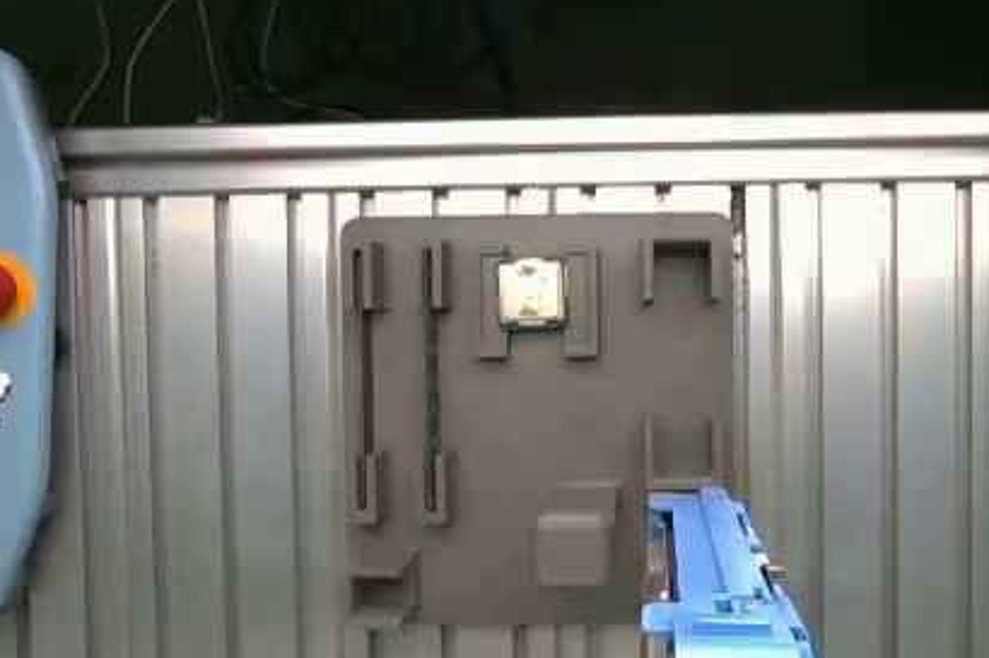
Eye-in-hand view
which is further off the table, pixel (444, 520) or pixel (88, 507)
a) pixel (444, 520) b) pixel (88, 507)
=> a
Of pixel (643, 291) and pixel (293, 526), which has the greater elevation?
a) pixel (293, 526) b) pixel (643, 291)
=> b
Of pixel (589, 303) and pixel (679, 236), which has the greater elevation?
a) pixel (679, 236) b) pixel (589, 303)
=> a
